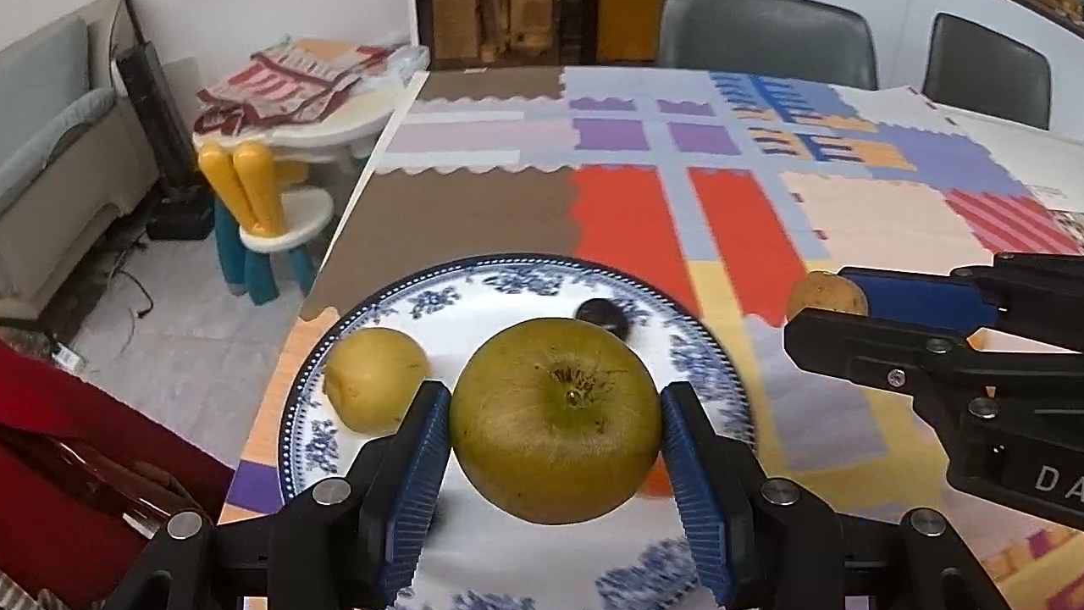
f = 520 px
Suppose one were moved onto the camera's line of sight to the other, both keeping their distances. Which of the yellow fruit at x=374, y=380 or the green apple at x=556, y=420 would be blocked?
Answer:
The yellow fruit.
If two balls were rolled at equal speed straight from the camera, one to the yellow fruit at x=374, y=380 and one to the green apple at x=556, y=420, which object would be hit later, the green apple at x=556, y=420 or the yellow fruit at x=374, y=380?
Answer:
The yellow fruit.
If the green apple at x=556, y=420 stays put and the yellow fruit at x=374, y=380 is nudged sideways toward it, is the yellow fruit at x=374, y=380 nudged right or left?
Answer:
Right.
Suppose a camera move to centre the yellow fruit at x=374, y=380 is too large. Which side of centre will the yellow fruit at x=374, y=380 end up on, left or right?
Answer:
Right.
